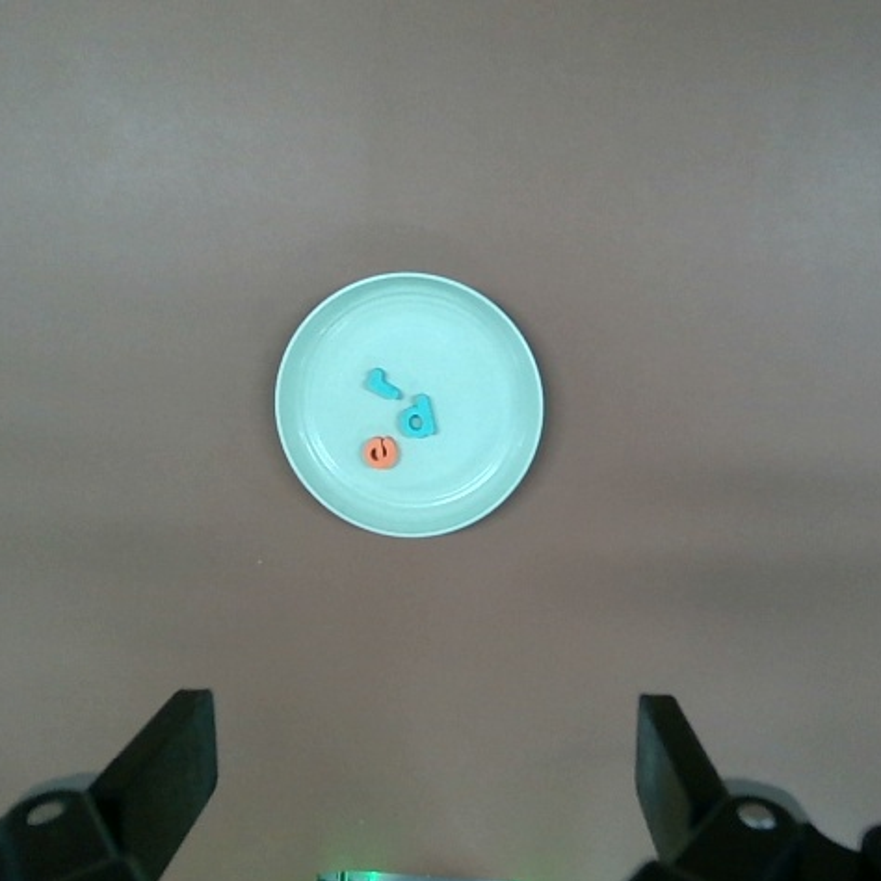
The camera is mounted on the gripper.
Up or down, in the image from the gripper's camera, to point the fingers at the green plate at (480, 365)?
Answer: up
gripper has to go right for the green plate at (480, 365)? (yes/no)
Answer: Yes.
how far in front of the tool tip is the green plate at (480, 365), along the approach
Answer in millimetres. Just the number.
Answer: 392
